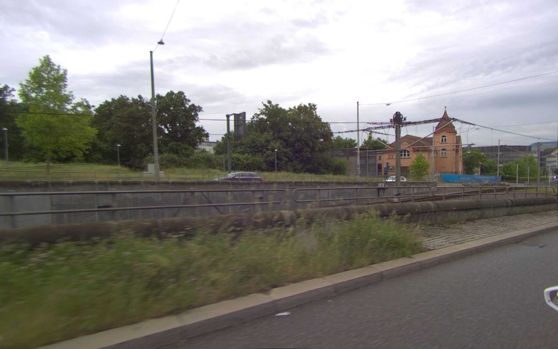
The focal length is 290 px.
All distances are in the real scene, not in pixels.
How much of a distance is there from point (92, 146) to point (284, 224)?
148ft

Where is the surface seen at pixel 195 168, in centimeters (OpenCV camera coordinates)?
(-1176, -106, 3936)

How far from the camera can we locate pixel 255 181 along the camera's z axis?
70.0 ft

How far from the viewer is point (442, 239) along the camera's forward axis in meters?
6.07

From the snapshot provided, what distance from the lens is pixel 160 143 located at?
42756 mm

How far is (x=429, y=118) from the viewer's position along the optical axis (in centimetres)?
1693

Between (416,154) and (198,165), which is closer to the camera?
(198,165)

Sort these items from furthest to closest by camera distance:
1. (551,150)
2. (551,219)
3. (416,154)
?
1. (416,154)
2. (551,150)
3. (551,219)

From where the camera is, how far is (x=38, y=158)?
36.5 m

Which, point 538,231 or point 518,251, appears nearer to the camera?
point 518,251

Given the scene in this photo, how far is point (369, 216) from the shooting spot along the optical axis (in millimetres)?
5562

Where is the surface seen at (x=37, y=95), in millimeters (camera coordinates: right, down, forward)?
(-21339, -6785, 25021)

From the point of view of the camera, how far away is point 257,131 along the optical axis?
52.3m

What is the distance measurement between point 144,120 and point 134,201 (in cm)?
3158

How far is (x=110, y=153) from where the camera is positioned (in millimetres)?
47029

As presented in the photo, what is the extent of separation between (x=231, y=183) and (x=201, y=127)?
3241cm

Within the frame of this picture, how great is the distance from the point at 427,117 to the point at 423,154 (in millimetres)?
46756

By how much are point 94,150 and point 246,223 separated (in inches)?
1754

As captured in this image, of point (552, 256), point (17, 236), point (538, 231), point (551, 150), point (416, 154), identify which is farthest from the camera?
point (416, 154)

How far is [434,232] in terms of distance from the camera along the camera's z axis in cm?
672

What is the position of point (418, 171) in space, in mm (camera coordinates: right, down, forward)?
(28933, -1111, 60296)

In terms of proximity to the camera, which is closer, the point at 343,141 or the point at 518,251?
the point at 518,251

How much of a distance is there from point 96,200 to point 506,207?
62.0 ft
